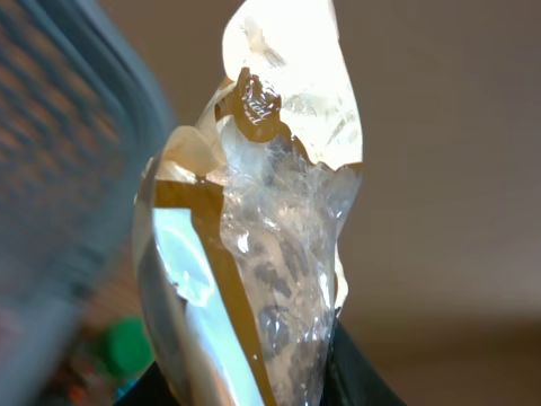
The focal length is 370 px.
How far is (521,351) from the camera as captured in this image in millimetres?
969

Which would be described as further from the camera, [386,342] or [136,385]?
[386,342]

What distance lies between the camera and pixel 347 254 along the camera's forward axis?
30.87 inches

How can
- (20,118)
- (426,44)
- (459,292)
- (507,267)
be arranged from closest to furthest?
(20,118) → (426,44) → (507,267) → (459,292)

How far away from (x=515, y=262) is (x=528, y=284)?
94mm

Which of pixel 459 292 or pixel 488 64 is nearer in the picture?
pixel 488 64

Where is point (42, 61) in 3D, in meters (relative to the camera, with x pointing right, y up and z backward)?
(-0.175, 0.108, -0.274)

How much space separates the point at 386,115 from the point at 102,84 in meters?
0.415

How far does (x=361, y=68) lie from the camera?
51.0 centimetres

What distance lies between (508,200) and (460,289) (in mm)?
274

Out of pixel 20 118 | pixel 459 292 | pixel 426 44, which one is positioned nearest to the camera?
pixel 20 118

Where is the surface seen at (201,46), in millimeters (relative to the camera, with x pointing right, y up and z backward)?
(-99, 222, -517)

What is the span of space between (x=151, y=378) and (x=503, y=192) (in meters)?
0.703

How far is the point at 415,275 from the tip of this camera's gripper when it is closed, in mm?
795

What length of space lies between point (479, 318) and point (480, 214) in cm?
37.1

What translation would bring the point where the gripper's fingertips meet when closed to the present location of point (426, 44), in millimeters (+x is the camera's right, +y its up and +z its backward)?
(206, 240, -381)

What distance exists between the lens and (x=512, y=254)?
733mm

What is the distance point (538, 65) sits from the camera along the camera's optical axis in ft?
1.557

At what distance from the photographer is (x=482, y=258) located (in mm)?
752

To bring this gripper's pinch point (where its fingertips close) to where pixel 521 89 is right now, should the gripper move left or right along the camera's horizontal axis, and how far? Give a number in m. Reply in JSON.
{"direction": "right", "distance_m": 0.344}

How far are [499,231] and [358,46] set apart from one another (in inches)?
18.10

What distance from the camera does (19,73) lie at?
0.923ft

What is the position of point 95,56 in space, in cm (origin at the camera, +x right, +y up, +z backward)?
(-13.0, 10.8, -26.6)

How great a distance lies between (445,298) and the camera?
0.853 metres

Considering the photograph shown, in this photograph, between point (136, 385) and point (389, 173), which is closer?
point (136, 385)

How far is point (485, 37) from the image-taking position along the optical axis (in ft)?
1.513

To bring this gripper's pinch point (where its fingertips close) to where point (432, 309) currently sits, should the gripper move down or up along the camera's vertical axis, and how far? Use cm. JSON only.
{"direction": "down", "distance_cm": 22.5}
